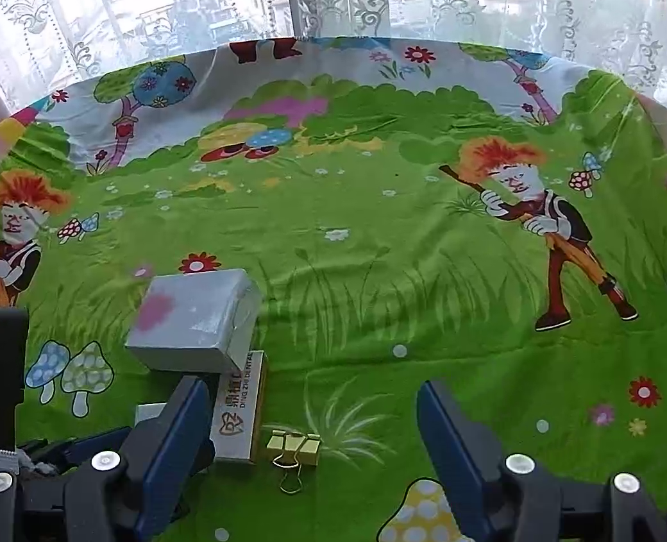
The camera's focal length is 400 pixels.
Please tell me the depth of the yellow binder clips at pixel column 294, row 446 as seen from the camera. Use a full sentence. The camera sees the yellow binder clips at pixel column 294, row 446 at a depth of 231 millimeters.
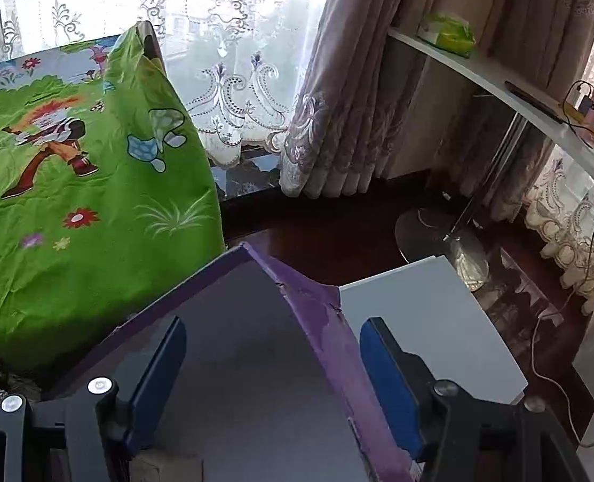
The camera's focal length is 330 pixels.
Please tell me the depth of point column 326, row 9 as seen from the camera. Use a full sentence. The camera sees point column 326, row 9 at a depth of 711 millimeters.
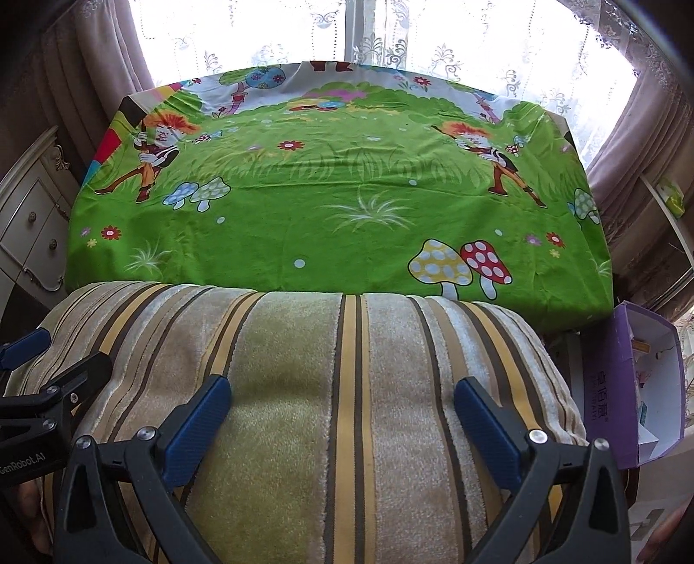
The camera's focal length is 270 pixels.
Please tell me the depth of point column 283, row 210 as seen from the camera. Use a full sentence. The camera sees point column 283, row 210 at a depth of 274 millimeters.
